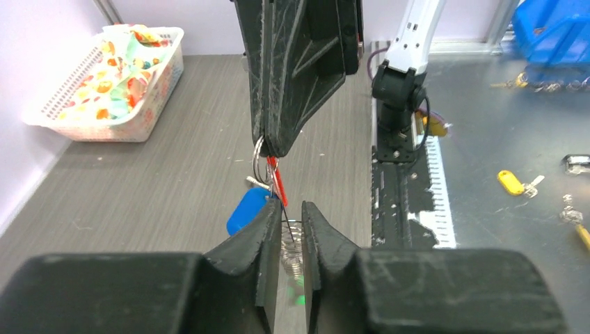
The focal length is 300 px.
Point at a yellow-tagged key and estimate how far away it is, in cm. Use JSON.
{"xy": [513, 184], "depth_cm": 50.7}
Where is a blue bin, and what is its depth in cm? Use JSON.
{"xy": [560, 27], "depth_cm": 60.8}
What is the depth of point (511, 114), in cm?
60.3
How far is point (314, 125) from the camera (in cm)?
65.3
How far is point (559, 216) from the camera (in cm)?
46.9
